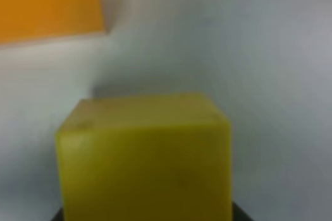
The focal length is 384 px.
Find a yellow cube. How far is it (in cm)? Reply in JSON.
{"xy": [145, 183], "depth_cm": 8.8}
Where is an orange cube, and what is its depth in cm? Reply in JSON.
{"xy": [23, 6], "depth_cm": 9.9}
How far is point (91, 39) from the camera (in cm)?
14.0
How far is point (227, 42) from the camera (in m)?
0.14
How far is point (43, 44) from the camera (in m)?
0.14
